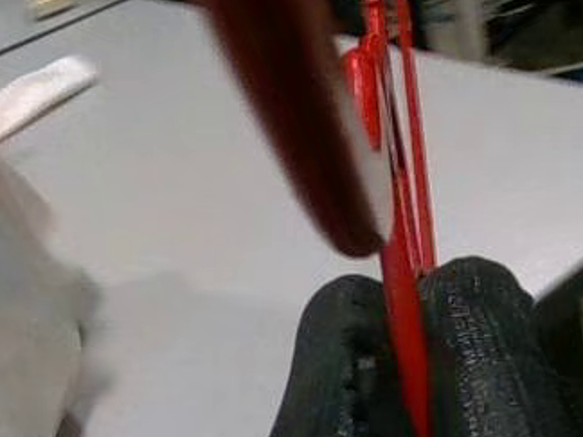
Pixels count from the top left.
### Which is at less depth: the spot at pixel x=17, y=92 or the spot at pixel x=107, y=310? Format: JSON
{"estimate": "spot at pixel x=107, y=310"}

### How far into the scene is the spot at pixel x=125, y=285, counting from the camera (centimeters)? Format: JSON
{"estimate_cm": 38.4}

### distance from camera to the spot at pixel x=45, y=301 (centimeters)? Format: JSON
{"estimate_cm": 31.2}

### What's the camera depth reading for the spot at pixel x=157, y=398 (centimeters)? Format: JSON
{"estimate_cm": 29.5}

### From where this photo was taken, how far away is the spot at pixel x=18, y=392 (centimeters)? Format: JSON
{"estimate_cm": 28.2}

